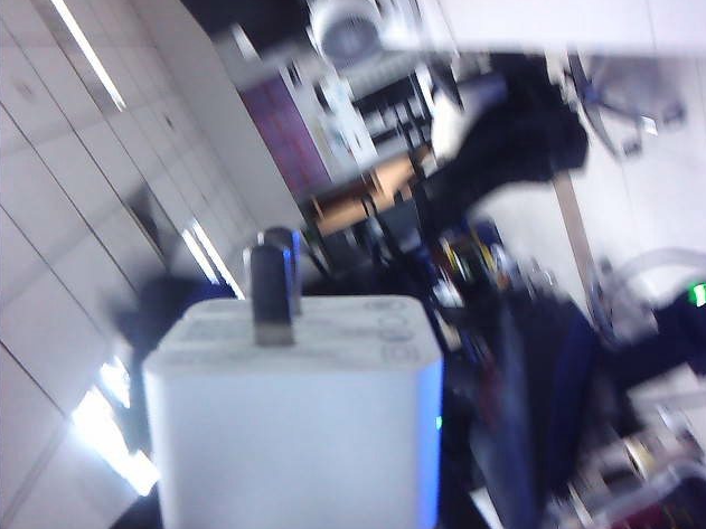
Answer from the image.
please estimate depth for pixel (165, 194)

approximately 4.13 m

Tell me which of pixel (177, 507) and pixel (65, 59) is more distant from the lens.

pixel (65, 59)

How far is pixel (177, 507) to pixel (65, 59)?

approximately 4.20 m

